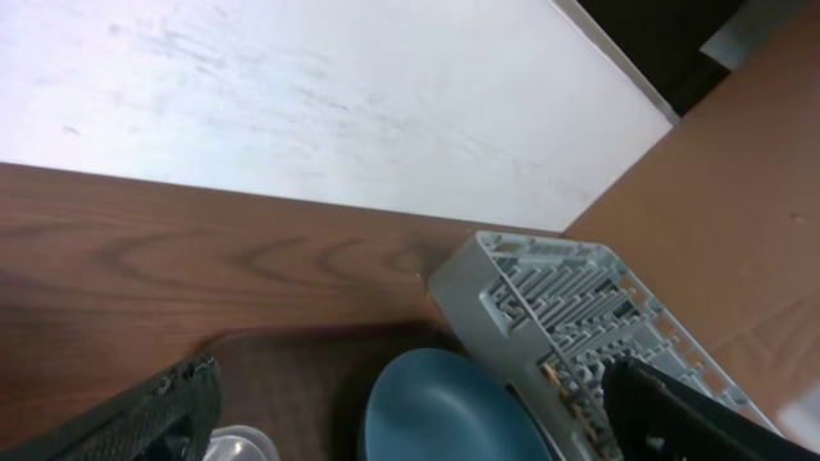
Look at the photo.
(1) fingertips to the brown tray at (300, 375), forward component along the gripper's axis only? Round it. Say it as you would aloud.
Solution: twenty centimetres
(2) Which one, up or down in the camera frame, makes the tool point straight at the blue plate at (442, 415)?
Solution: down
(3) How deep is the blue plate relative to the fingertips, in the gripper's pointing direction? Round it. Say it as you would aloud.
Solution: twenty-one centimetres
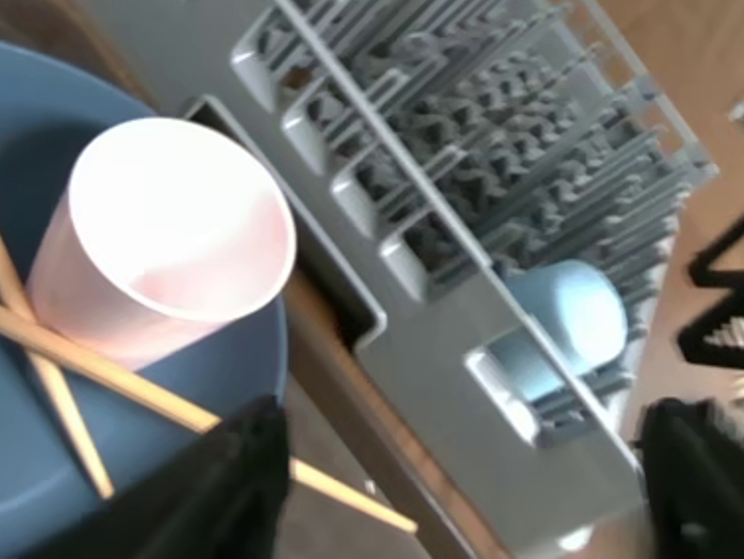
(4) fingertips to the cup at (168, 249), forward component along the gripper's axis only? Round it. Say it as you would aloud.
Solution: fourteen centimetres
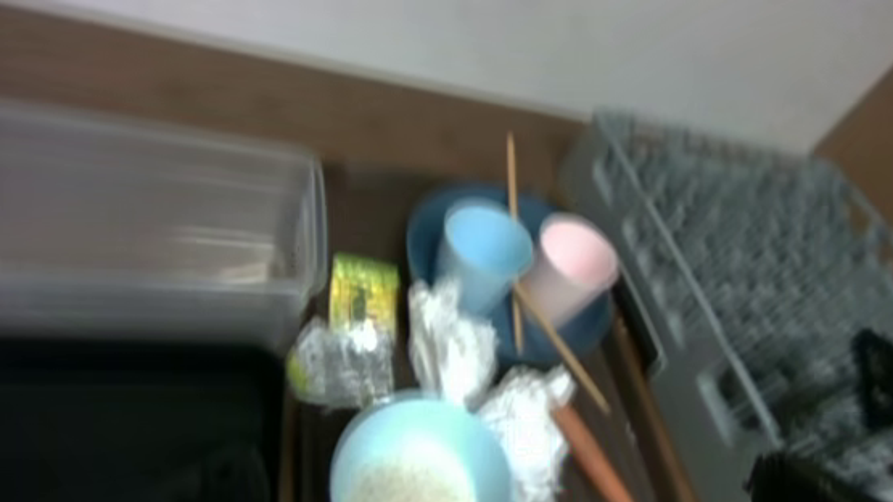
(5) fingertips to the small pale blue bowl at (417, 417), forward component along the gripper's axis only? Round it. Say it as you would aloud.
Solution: twenty-two centimetres
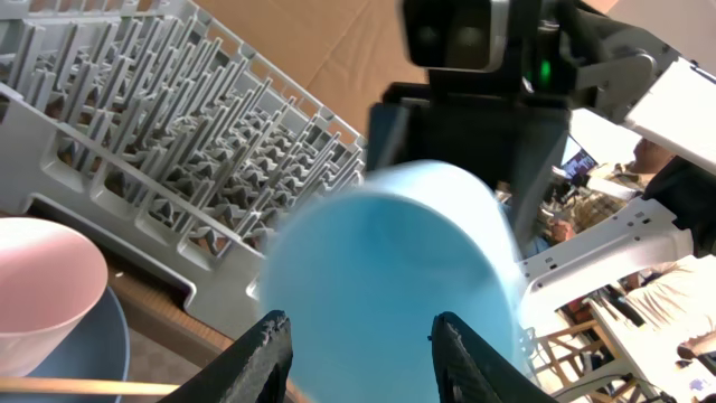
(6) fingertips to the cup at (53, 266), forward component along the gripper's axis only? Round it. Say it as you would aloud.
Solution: eleven centimetres
